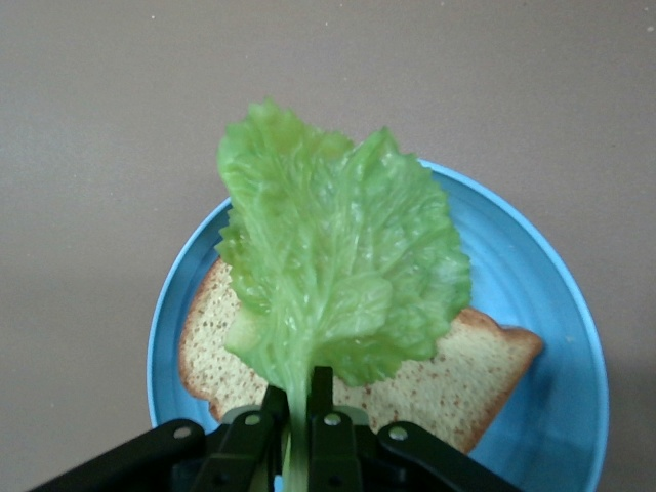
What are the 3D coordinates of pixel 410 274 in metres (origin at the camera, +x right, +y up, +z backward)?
(0.029, -0.010, -0.146)

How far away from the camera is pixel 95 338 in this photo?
9.26 inches

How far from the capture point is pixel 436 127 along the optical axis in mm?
194

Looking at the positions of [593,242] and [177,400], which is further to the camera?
[177,400]

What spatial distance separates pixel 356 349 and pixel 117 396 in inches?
6.45

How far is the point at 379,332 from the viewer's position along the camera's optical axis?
0.471ft

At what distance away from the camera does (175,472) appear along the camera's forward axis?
4.05 inches

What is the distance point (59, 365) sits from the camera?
24.1 centimetres

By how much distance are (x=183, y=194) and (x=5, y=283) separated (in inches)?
5.62

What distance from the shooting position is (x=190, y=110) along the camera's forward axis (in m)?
0.230

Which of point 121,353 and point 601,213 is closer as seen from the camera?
point 601,213

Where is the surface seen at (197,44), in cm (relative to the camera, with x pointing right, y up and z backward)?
(-7.9, 12.1, -23.3)

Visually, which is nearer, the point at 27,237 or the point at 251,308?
the point at 251,308

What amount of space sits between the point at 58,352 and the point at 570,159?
30.1 centimetres

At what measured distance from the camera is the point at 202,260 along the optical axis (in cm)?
19.3

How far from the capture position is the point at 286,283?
0.138 meters

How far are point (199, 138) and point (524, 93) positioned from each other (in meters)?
0.172
